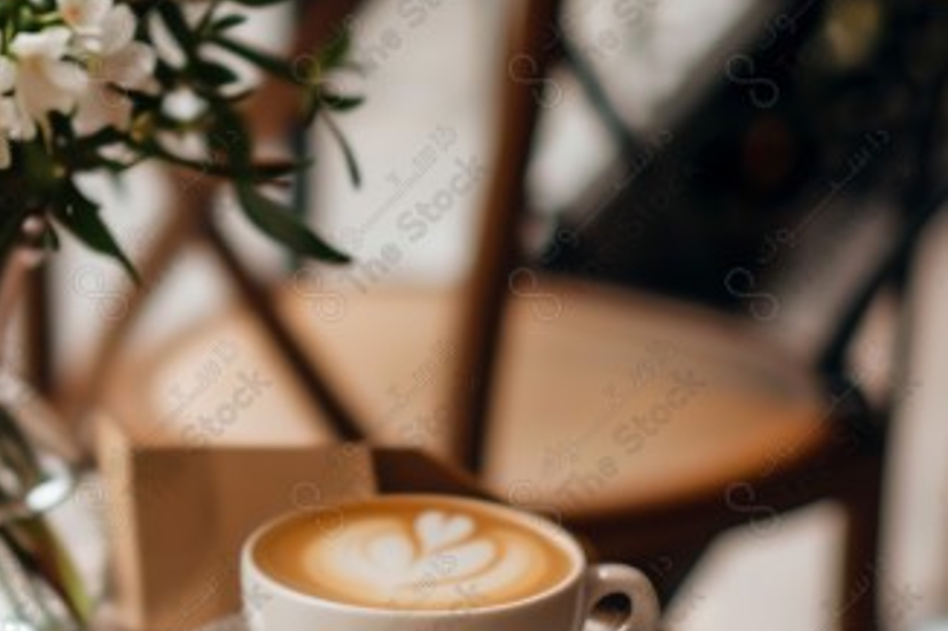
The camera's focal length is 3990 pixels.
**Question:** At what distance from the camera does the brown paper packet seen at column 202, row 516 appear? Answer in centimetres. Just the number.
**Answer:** 123.4

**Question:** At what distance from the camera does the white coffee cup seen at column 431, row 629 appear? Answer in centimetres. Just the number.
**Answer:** 106.7

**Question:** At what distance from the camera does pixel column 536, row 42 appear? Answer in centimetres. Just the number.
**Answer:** 160.0

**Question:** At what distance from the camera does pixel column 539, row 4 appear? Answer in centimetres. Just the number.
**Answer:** 160.4

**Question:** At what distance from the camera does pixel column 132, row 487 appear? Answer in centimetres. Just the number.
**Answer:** 123.4

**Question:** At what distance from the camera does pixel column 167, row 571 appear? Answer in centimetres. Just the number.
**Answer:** 122.9

